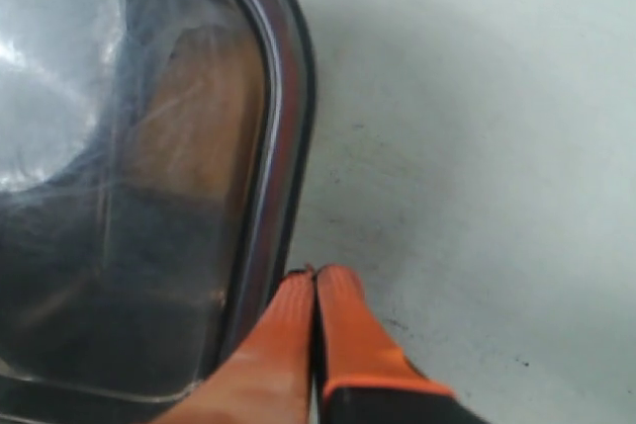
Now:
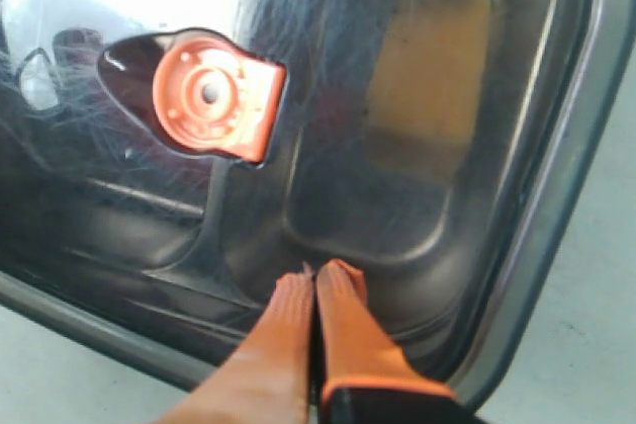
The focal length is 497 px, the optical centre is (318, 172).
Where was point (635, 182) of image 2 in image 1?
[429, 183]
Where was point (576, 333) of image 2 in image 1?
[405, 331]
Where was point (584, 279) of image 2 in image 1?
[403, 280]
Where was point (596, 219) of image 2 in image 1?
[402, 222]
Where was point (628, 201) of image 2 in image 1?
[426, 202]
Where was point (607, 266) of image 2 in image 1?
[420, 264]
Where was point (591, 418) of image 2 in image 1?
hidden
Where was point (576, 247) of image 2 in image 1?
[390, 251]
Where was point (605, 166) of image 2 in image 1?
[401, 172]
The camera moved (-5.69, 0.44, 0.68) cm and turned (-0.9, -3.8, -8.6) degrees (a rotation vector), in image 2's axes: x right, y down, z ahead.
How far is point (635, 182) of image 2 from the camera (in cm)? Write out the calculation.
Same point in image 1: (429, 183)
Lens distortion: small
With the camera's turn undone = (429, 183) rotated by (0.9, 3.8, 8.6) degrees = (462, 195)
Shift in x = 462 − 635 = -173 px
Pixels from centre = 462 − 318 = 144 px
Depth = (focal length × move right − pixels from centre × move ahead) / shift = (497 × (-5.69) − 144 × 0.68) / (-173) = (-2827.93 − 97.92) / (-173) = -2925.85 / (-173) = 16.9 cm
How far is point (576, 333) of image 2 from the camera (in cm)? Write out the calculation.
Same point in image 1: (405, 331)
Lens distortion: small
With the camera's turn undone = (405, 331) rotated by (0.9, 3.8, 8.6) degrees = (414, 338)
Shift in x = 414 − 576 = -162 px
Pixels from centre = 414 − 318 = 96 px
Depth = (focal length × move right − pixels from centre × move ahead) / shift = (497 × (-5.69) − 96 × 0.68) / (-162) = (-2827.93 − 65.28) / (-162) = -2893.21 / (-162) = 17.9 cm
